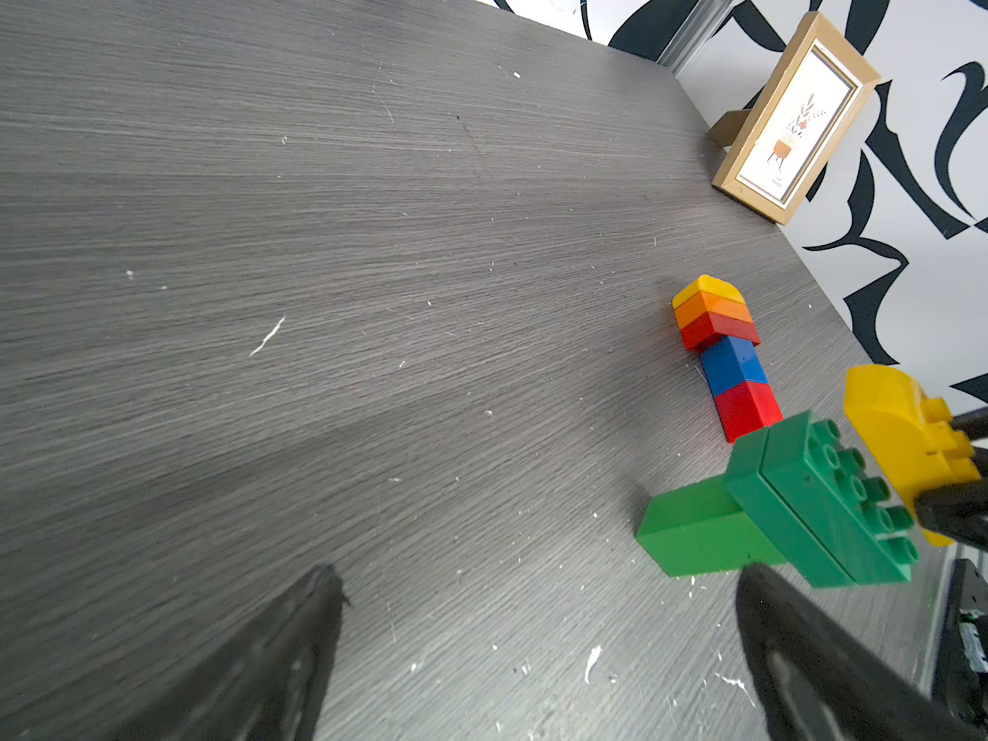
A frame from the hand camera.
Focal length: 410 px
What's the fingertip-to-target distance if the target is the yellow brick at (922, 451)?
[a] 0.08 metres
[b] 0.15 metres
[b] 0.15 metres
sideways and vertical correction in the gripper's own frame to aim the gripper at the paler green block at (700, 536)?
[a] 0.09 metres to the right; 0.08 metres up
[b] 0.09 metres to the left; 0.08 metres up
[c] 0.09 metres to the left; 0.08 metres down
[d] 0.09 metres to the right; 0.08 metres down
[d] 0.09 metres to the right; 0.08 metres down
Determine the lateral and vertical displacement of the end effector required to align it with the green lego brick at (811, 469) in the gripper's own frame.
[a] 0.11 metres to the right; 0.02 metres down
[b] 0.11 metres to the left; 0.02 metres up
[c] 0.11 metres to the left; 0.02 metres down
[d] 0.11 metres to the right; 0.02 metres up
[a] 0.11 metres to the right; 0.02 metres down
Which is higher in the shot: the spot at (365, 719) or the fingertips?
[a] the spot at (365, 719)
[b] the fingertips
[b] the fingertips
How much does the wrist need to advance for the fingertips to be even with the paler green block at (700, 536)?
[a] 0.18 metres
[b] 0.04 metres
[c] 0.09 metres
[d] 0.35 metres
[c] 0.09 metres
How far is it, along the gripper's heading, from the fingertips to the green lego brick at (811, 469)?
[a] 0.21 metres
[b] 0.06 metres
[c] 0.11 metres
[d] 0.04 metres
[b] 0.06 metres
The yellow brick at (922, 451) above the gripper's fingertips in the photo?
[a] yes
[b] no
[a] yes
